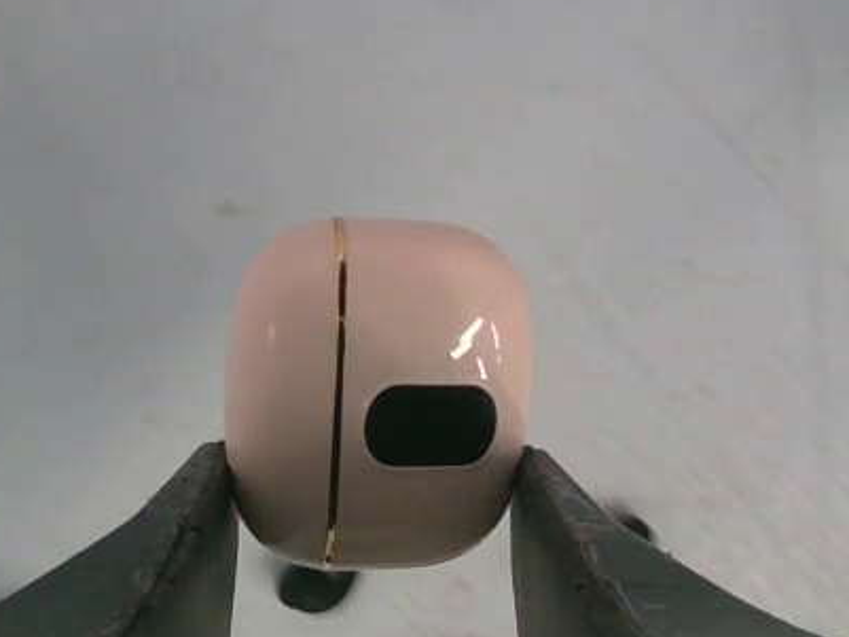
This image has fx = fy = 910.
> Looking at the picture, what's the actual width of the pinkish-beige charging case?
4.3 centimetres
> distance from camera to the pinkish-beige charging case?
12.3 centimetres
